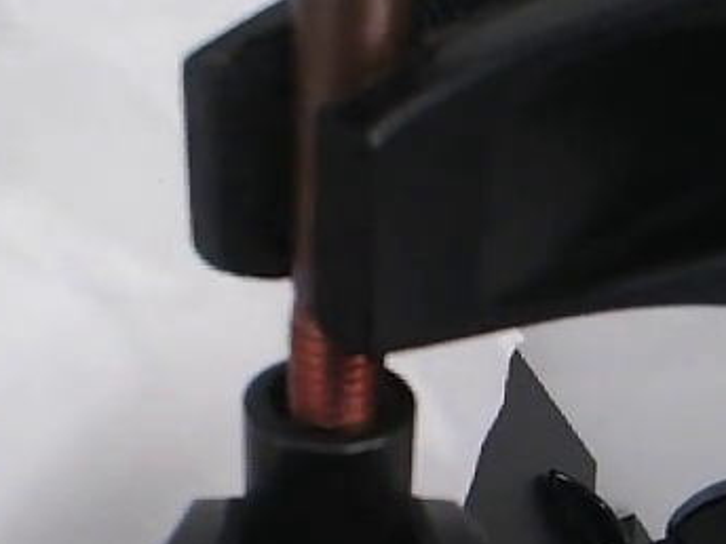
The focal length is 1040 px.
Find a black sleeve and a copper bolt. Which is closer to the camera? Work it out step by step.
Black sleeve: at (326, 538), depth ≈ 10.0 cm
Copper bolt: at (349, 5), depth ≈ 7.9 cm
Depths: 7.9 < 10.0
Closer: copper bolt
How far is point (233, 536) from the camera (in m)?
0.104
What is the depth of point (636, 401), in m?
0.700
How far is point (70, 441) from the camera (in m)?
0.314
